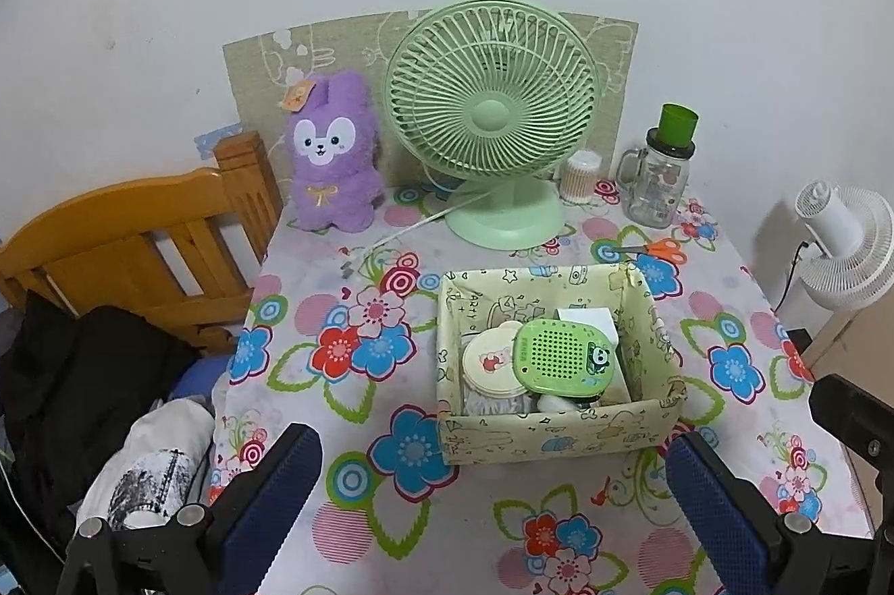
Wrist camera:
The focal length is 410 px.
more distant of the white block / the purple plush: The purple plush.
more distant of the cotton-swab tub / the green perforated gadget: The cotton-swab tub.
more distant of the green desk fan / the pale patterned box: The green desk fan.
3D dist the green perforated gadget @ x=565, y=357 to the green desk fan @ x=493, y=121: 9.1 inches.
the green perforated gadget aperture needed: 3.8 inches.
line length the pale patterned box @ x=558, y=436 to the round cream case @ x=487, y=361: 4.0 inches.
